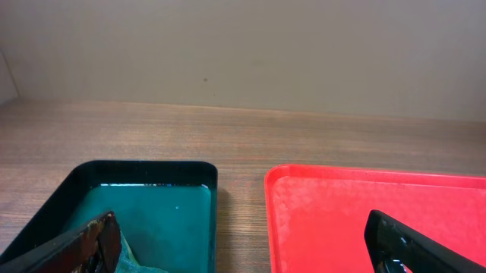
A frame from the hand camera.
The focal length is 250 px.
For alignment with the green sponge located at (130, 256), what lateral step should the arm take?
About 11.6 centimeters to the left.

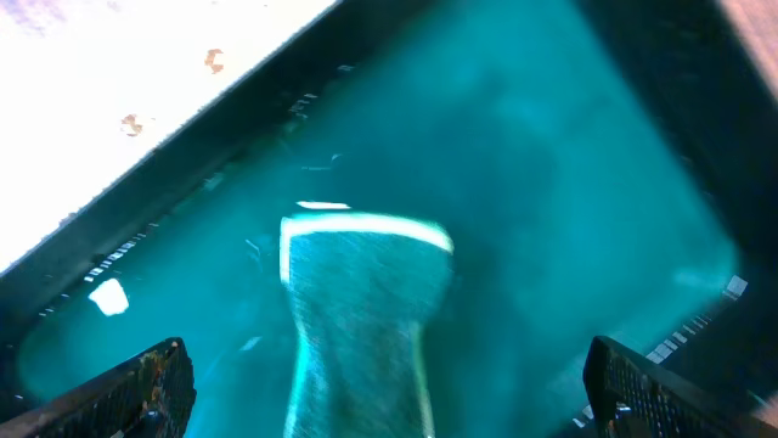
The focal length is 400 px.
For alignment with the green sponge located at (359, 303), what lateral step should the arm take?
About 1.1 centimeters to the left.

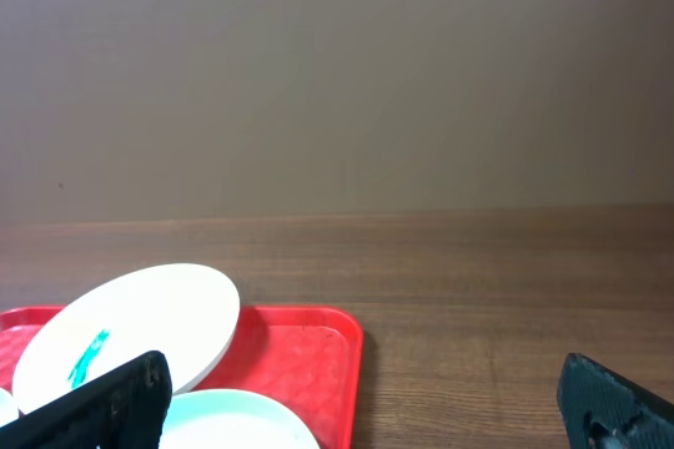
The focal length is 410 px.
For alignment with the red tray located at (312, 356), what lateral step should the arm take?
About 4.7 centimeters to the left.

